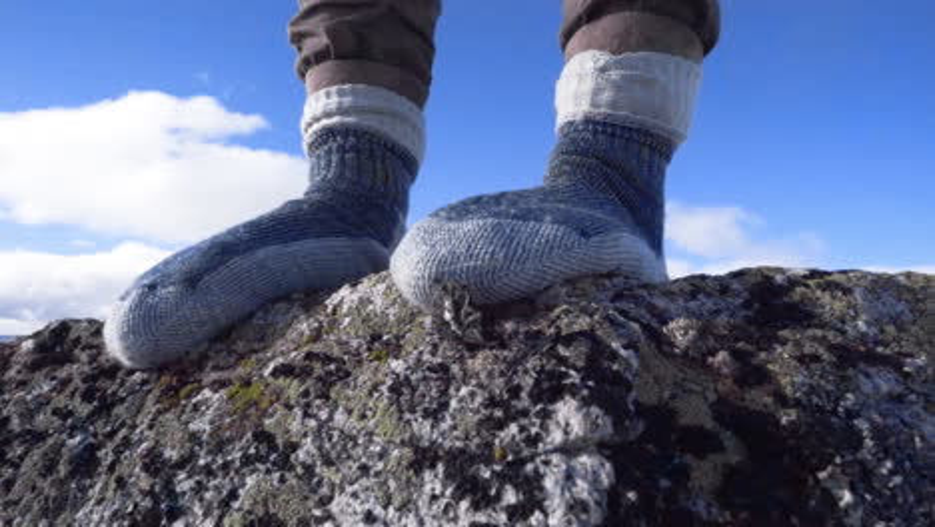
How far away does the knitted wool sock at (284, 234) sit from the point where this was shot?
0.827 m
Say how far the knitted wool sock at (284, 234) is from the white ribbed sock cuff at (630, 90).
0.302 m
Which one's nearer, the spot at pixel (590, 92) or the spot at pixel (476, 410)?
the spot at pixel (476, 410)
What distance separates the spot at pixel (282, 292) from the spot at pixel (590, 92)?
0.289 m
